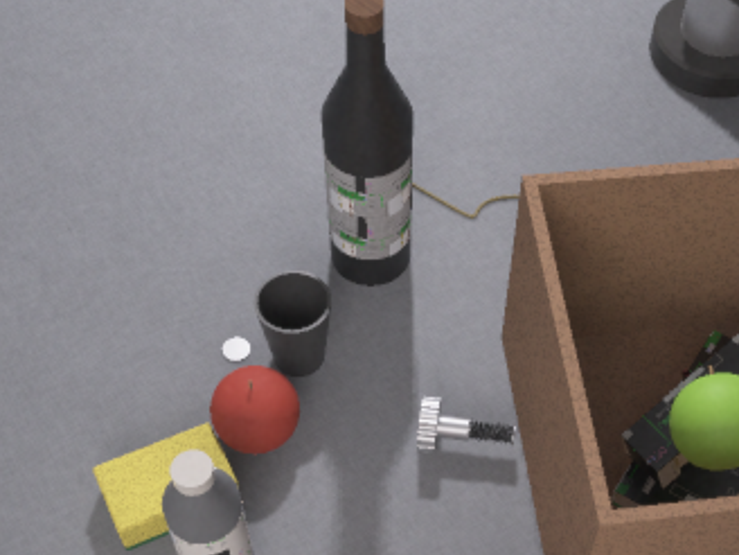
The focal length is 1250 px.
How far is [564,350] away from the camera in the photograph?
2.858 feet

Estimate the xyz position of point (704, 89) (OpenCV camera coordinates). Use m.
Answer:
(0.351, -0.196, 1.313)

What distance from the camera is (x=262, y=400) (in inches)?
40.52

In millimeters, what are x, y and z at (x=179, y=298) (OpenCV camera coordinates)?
(-174, 21, 1176)

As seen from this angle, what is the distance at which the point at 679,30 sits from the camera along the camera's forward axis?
1335 millimetres

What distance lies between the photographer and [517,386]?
1078mm

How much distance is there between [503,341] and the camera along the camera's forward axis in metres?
1.133

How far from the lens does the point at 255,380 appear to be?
104.0 centimetres

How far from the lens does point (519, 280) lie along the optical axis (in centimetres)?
102.1

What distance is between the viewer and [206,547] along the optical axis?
92.6 centimetres

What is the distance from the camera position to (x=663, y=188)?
0.982 m
